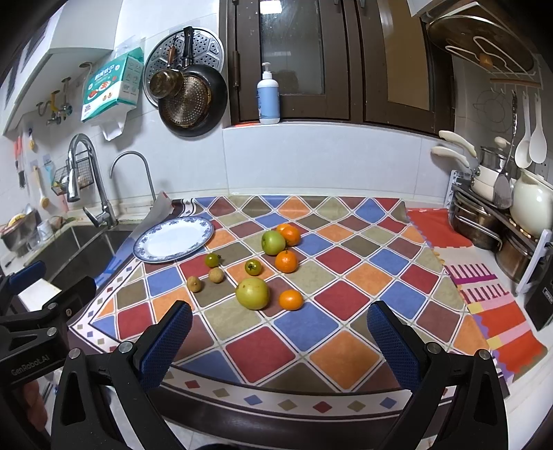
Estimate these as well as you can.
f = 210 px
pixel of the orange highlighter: not in the image
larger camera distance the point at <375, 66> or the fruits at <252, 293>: the point at <375, 66>
